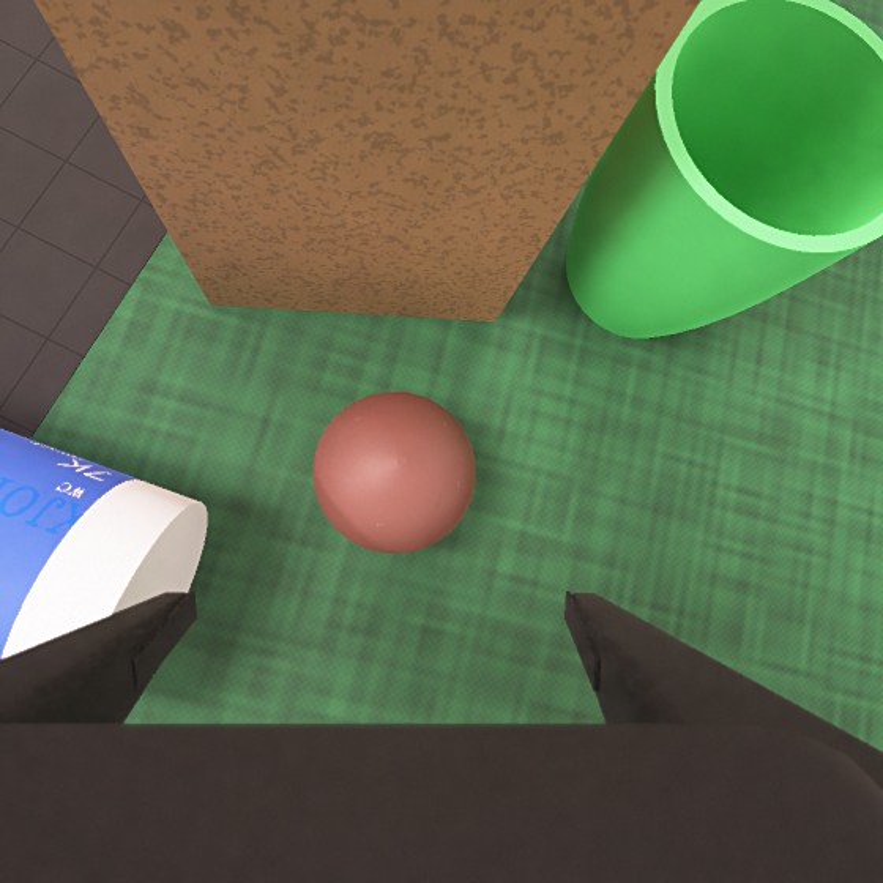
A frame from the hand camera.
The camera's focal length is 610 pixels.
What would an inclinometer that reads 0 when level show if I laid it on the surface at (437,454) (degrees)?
24 deg.
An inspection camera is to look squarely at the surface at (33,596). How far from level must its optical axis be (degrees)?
84 deg.
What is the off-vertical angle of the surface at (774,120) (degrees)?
2 deg.
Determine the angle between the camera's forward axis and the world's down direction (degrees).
13 deg.
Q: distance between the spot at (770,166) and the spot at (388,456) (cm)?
13.7 cm.
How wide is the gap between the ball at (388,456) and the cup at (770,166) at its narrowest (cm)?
5.8 cm.
